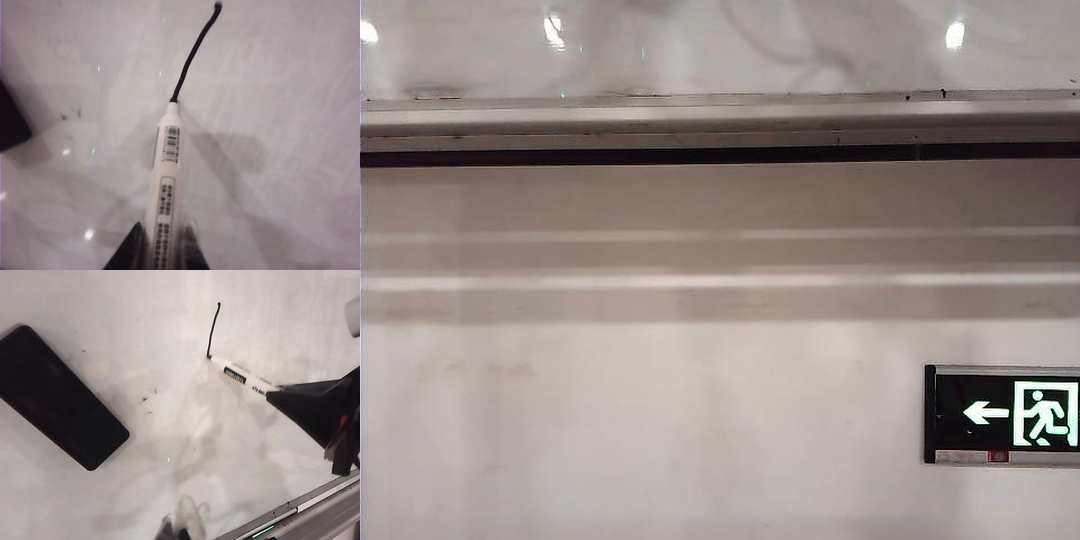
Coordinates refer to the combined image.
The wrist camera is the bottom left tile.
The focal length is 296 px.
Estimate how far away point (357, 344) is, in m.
0.502
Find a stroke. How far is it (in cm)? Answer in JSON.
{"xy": [210, 336], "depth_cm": 32.5}
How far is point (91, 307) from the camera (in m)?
0.247
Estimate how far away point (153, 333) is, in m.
0.284
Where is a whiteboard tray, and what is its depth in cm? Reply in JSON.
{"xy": [327, 518], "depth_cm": 54.1}
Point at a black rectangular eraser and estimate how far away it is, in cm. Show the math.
Location: (54, 395)
Edge pixels: (28, 421), (76, 376)
Span in pixels = sqrt((76 - 28)^2 + (421 - 376)^2) = 66 px
True span ≈ 4.9 cm
Depth = focal length * true span / span in pixels = 296 * 4.9 / 66 = 22.0 cm
